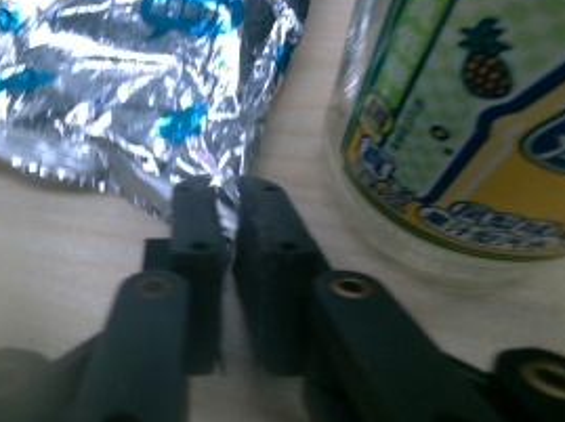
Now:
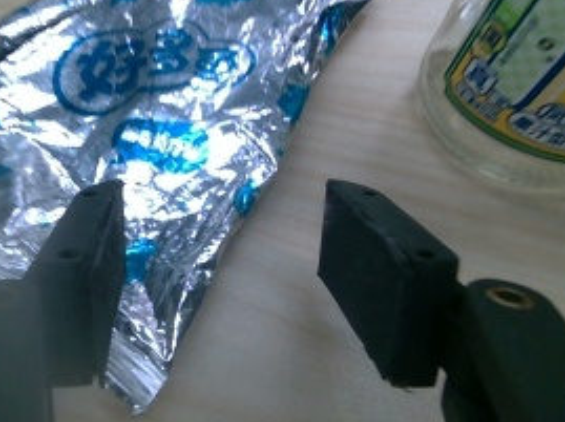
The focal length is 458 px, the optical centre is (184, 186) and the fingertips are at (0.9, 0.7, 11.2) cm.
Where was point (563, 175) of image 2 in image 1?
[500, 271]
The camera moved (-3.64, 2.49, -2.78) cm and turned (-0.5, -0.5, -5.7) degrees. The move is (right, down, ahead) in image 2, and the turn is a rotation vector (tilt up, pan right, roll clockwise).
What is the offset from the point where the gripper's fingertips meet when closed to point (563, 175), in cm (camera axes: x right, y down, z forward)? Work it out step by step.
Match in image 1: (500, 271)
Lens distortion: small
With the camera's turn undone = (500, 271) rotated by (0.5, 0.5, 5.7) degrees = (495, 299)
Disparity in y = 299 − 175 = 124 px
Pixels from centre = 299 − 186 = 113 px
Depth = (focal length × move down − pixels from centre × move ahead) / disparity = (458 × 2.49 − 113 × (-2.78)) / 124 = (1140.42 − (-314.14)) / 124 = 1454.56 / 124 = 11.7 cm
Right of the camera = (x − centre x) × depth / focal length = (563 − 184) × 11.7 / 458 = 9.7 cm
Down from the camera = (y − centre y) × depth / focal length = (175 − 186) × 11.7 / 458 = -0.3 cm
Offset = (right, down, depth) − fingertips = (9.7, -0.3, 11.7) − (0.9, 0.7, 11.2) = (8.8, -1.0, 0.5) cm
Between the fingers? no
